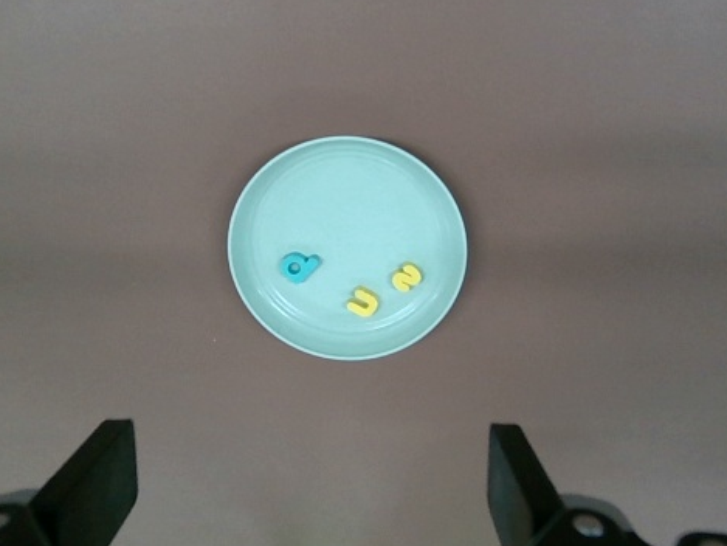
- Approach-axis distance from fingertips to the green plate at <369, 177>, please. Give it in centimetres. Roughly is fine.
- approximately 34 cm
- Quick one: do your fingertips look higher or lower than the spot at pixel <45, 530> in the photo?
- higher
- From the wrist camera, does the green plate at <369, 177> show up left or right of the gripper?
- right
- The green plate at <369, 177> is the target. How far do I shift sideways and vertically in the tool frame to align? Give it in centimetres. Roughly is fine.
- 2 cm to the right / 5 cm up
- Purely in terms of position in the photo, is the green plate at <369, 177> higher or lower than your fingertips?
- higher
